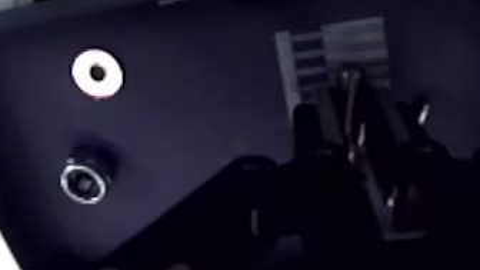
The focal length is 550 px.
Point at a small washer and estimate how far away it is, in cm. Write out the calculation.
Location: (96, 67)
Edges: (78, 55), (114, 92)
Apparent size = sqrt((114 - 78)^2 + (92 - 55)^2) = 52 px
Physical size: about 1.8 cm
Depth = focal length * physical size / apparent size = 550 * 1.8 / 52 = 19.0 cm
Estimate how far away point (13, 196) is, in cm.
19.8
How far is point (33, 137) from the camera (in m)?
0.20
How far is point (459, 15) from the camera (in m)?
0.17
